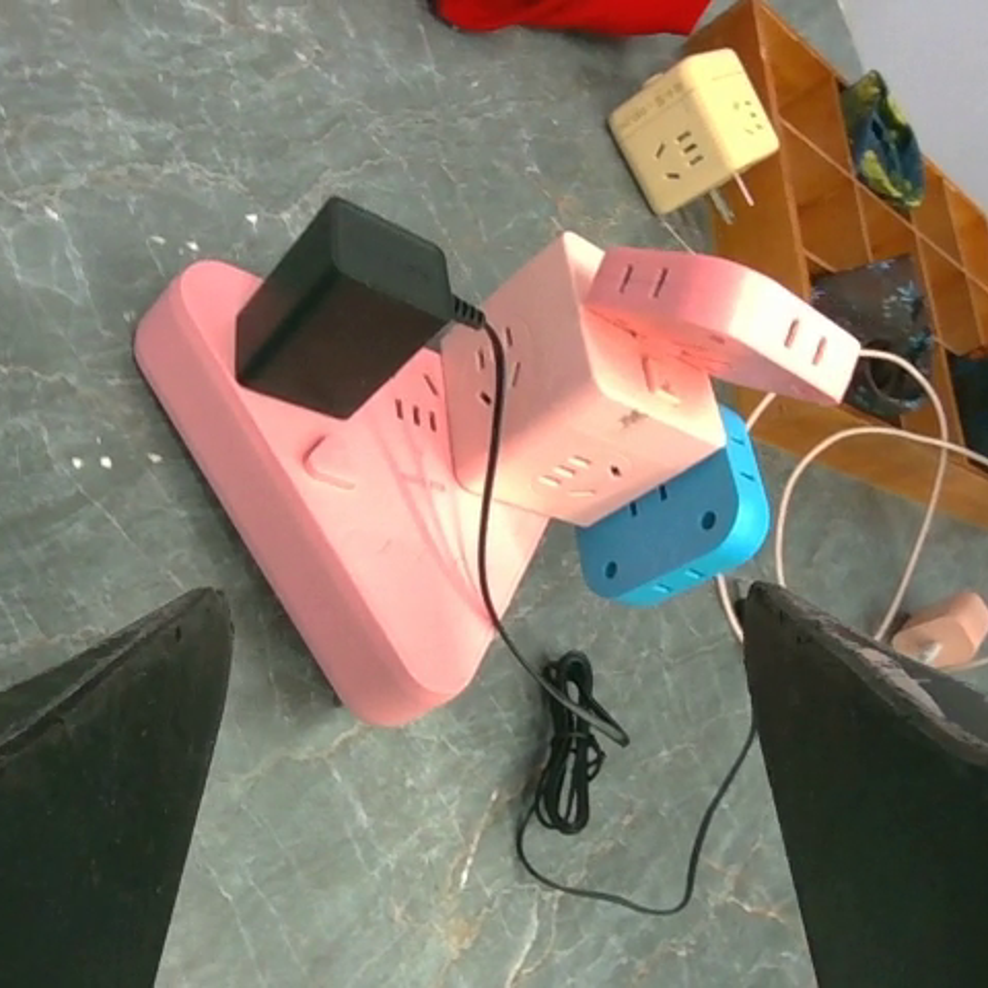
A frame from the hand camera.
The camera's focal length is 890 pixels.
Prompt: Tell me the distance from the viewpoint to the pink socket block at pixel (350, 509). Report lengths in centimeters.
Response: I'd say 23.4 cm.

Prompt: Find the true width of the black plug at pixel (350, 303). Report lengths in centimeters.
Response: The black plug at pixel (350, 303): about 5.3 cm.

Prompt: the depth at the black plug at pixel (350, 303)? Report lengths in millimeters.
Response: About 205 mm from the camera.

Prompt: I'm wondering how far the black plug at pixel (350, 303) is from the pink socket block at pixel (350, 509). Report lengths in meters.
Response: I'd say 0.056 m.

